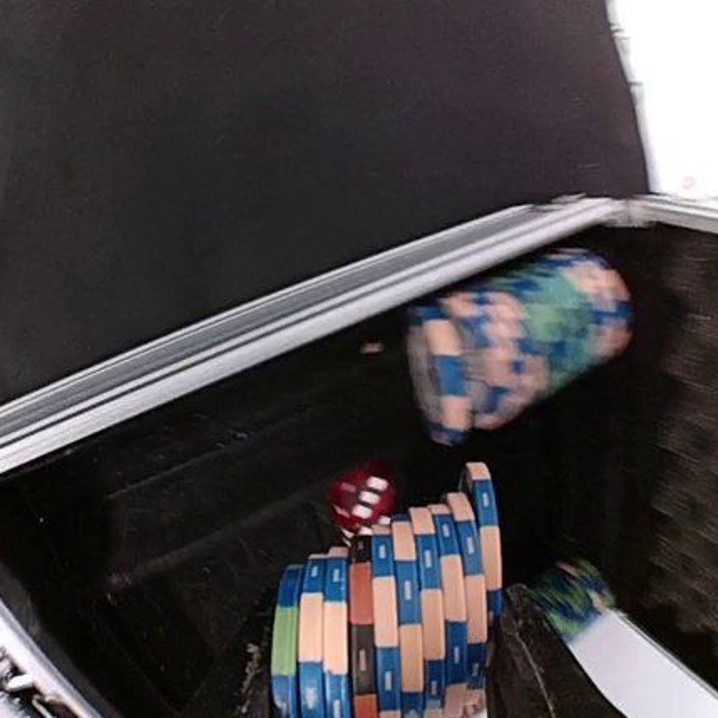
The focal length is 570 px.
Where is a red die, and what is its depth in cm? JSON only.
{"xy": [362, 497], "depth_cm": 16.4}
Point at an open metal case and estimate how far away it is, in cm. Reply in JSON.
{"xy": [268, 333], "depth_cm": 12.6}
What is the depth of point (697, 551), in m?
0.19
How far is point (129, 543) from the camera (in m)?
0.14
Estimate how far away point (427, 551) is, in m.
0.08
